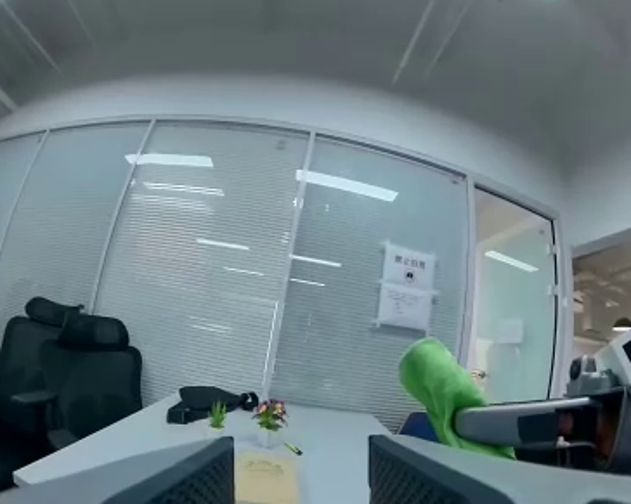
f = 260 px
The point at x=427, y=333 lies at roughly 1369 mm from the camera.
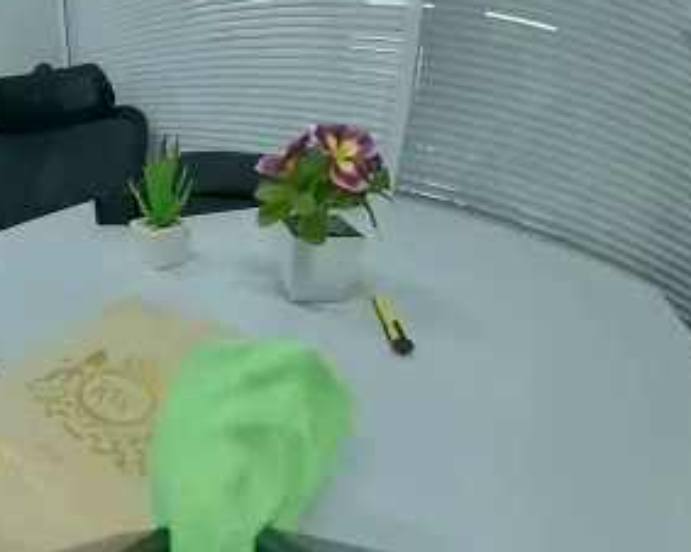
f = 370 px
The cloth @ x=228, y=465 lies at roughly 92 mm from the camera.
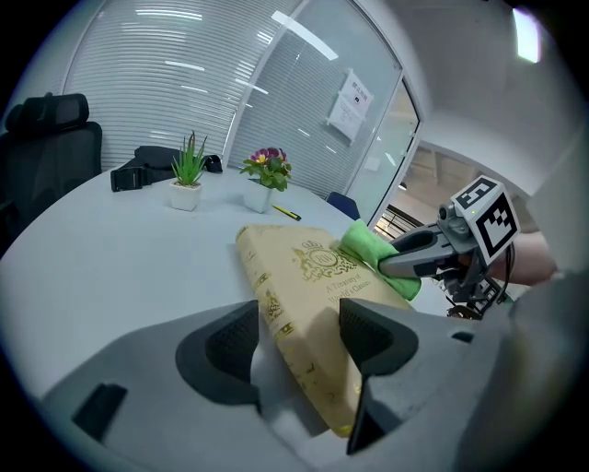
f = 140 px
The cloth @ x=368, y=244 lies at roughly 177 mm from the camera.
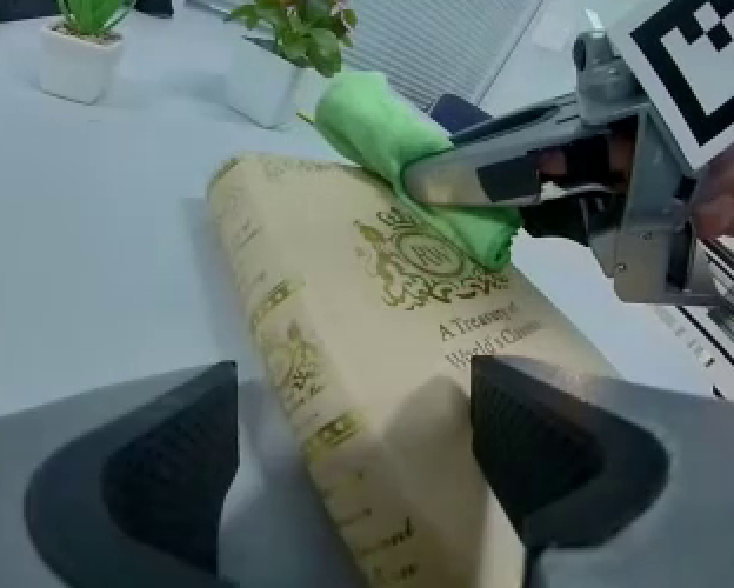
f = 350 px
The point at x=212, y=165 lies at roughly 211 mm from the camera.
